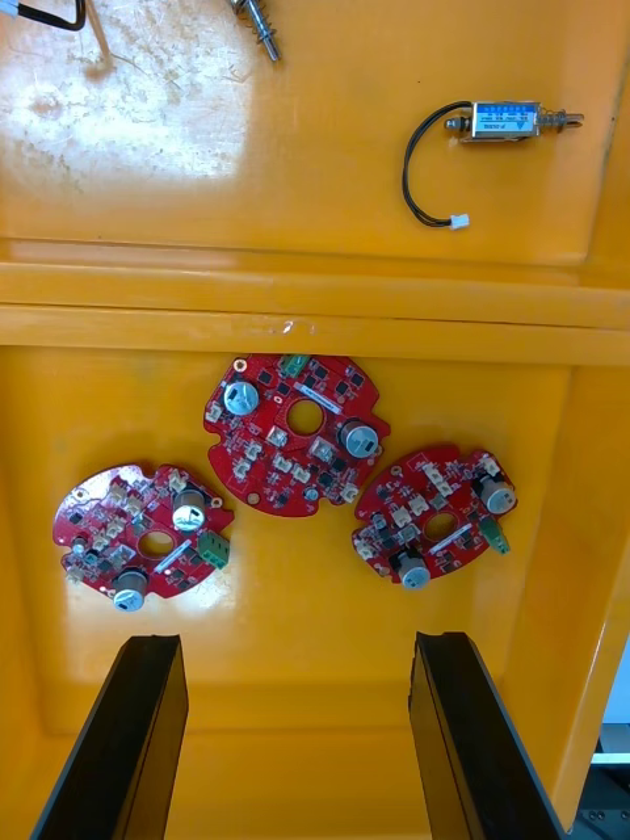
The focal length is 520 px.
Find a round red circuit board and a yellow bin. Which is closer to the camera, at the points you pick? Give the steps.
Round red circuit board: at (259, 456), depth ≈ 26.2 cm
Yellow bin: at (150, 205), depth ≈ 23.5 cm
Comparison: 23.5 < 26.2
Closer: yellow bin
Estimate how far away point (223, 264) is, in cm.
21.4
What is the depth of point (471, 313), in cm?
19.4
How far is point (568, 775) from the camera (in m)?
0.281
